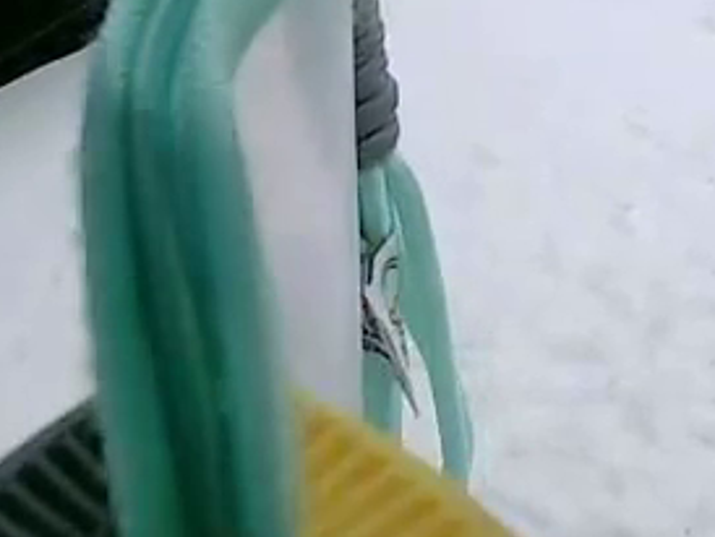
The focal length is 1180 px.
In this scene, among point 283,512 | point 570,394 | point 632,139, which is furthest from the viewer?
point 632,139

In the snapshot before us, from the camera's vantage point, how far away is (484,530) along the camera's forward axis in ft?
0.351

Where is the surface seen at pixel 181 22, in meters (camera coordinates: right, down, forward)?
(-0.017, -0.024, 0.114)

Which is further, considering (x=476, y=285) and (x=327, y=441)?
(x=476, y=285)

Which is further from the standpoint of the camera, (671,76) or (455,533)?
(671,76)

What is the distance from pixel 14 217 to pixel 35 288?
42mm

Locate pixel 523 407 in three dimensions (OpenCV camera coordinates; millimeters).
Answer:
(47, 39, 343)

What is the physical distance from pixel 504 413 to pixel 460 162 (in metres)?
0.115

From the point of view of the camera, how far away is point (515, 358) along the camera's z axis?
0.356 m

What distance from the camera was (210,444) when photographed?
105 millimetres

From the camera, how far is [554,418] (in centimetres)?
33.9

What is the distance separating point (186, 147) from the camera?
106 mm

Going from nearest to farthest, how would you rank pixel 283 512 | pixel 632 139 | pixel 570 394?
1. pixel 283 512
2. pixel 570 394
3. pixel 632 139

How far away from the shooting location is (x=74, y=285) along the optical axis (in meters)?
0.403

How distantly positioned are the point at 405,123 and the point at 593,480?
0.171m

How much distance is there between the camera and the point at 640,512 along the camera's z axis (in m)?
0.314

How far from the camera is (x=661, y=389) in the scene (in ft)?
1.121

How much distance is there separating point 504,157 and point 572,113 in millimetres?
35

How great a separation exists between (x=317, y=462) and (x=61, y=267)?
0.312 m

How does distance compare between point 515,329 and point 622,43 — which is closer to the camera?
point 515,329

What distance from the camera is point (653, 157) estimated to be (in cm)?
41.5

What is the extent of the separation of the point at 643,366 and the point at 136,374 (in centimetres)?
26.4

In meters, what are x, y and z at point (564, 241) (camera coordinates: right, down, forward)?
(0.067, -0.009, 0.390)
